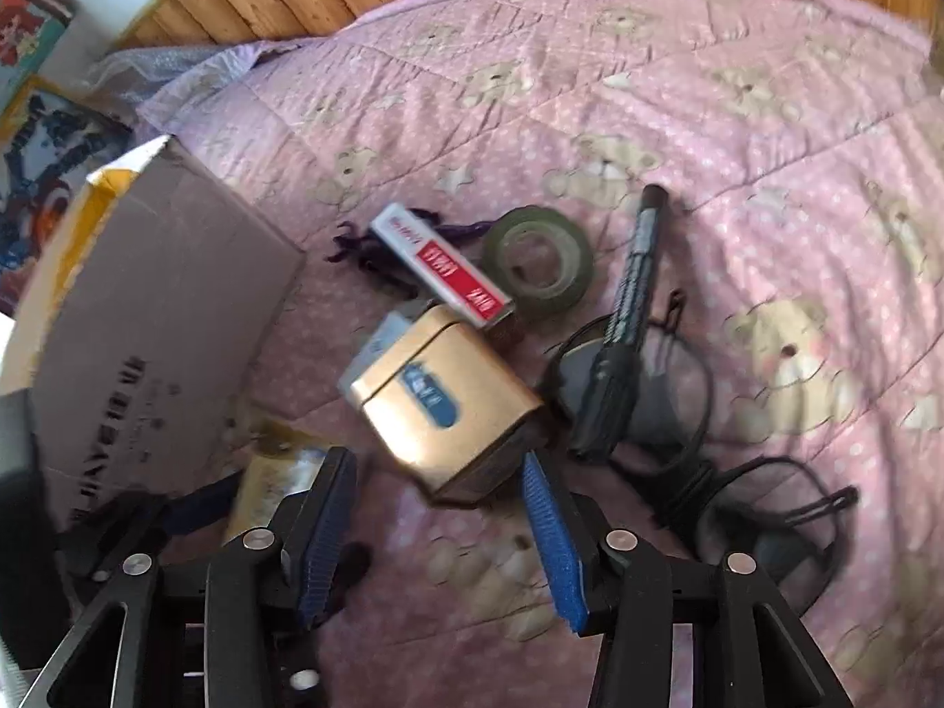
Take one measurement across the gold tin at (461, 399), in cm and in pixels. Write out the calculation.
Physical size ≈ 4.4 cm
Edges: (397, 460), (502, 362)
Size in the image = √((502 - 397)² + (460 - 362)²) = 144 px
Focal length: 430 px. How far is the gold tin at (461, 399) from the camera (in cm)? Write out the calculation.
Depth = focal length · physical size / size in the image = 430 · 4.4 / 144 = 13.1 cm
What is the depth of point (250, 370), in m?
0.24
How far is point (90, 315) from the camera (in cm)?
14.7
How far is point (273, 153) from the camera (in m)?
0.35
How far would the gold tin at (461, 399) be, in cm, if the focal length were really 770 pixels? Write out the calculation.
Depth = focal length · physical size / size in the image = 770 · 4.4 / 144 = 23.5 cm
